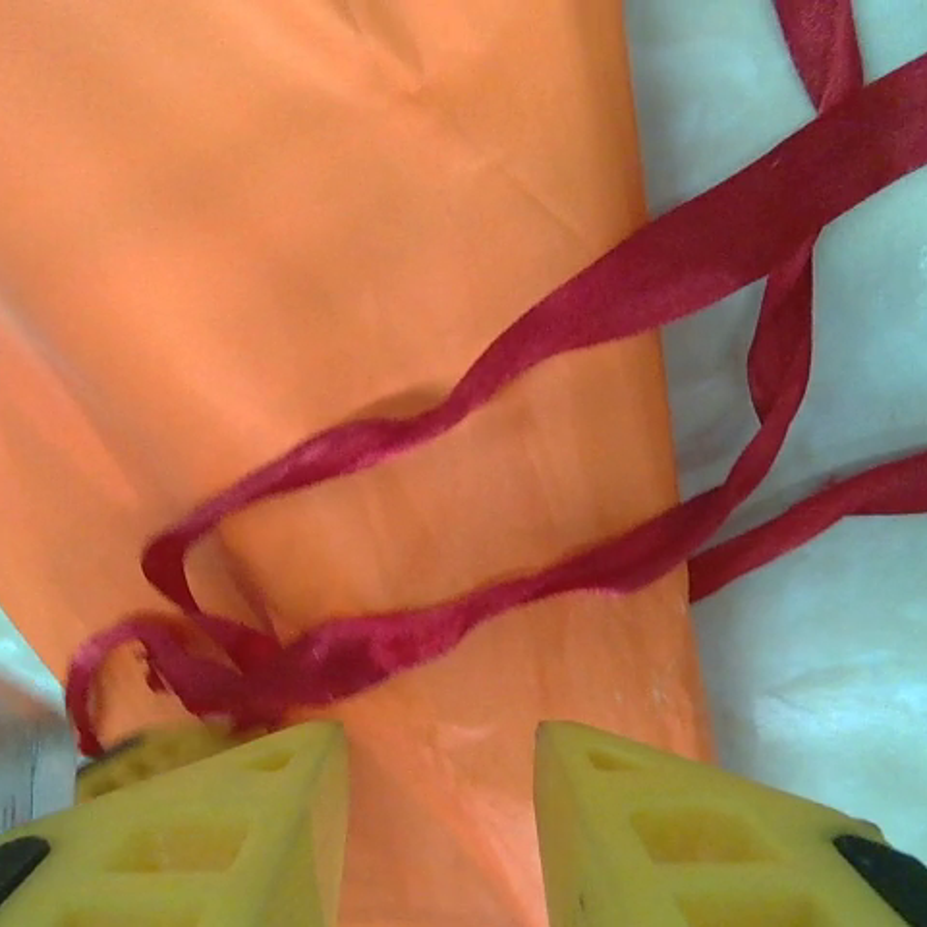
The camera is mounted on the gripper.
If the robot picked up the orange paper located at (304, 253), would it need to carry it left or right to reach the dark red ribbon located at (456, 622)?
right
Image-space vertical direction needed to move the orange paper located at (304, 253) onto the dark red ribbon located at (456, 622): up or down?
down
